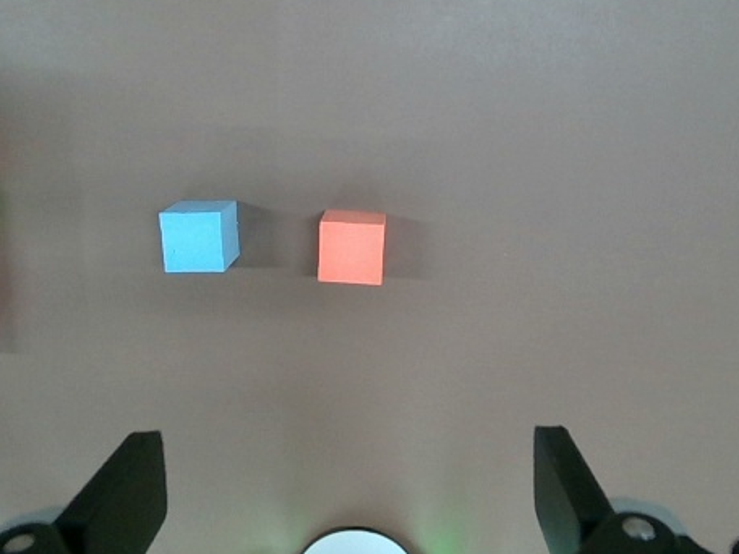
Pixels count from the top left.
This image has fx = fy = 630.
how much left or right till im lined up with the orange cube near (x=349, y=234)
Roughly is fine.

Left: 1 inch

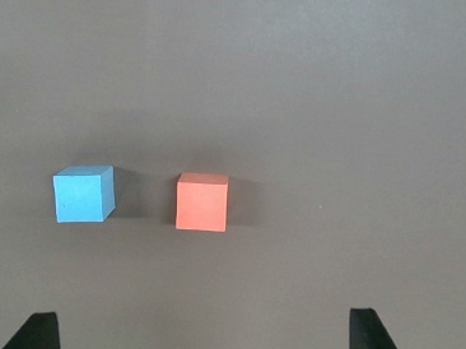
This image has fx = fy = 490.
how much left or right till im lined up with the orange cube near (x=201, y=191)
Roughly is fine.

Left: 1 inch

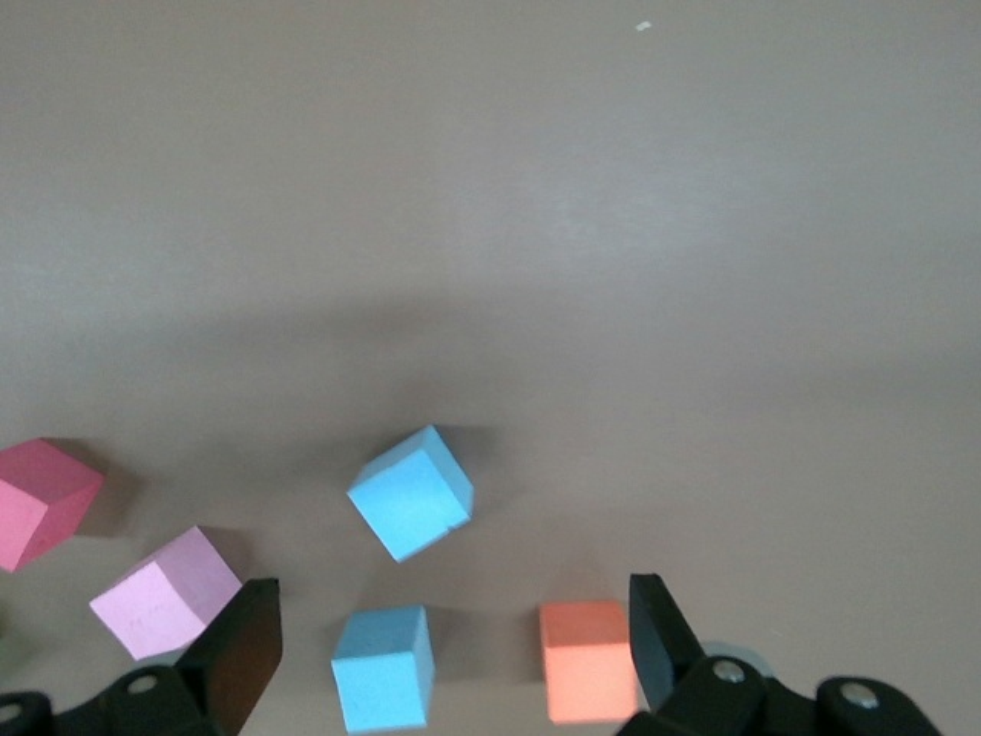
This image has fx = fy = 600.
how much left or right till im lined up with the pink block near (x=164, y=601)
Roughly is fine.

Left: 9 inches

